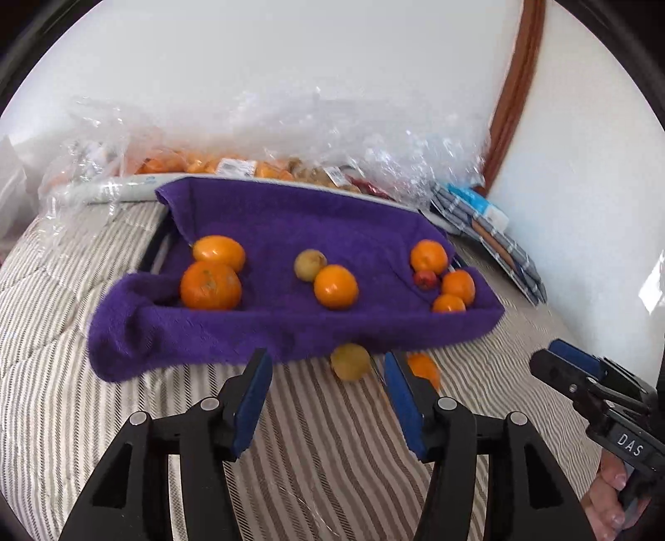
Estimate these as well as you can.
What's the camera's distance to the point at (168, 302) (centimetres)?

14.6 centimetres

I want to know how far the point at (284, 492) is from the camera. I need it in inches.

3.8 inches

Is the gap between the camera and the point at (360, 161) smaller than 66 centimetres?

yes

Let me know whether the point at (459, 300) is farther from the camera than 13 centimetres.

yes

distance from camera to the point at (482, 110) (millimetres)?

478 millimetres

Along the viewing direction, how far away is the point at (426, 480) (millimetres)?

116 millimetres

